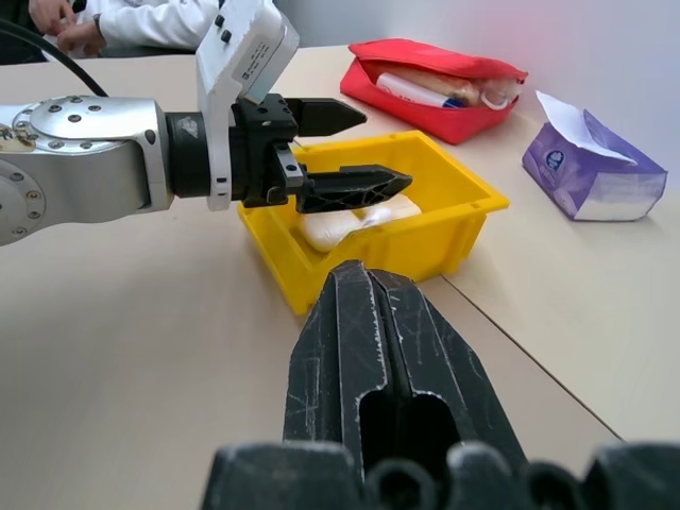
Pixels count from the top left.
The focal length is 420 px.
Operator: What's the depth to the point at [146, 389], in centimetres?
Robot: Roughly 23.7 cm.
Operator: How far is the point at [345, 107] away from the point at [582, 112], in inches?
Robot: It comes to 13.0 in.
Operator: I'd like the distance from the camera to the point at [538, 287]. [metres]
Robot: 0.350 m or so.
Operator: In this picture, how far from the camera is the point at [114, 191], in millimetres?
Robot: 205 mm from the camera.
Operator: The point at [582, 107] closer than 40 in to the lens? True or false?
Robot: true
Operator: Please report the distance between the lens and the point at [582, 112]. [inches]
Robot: Approximately 18.8 in.
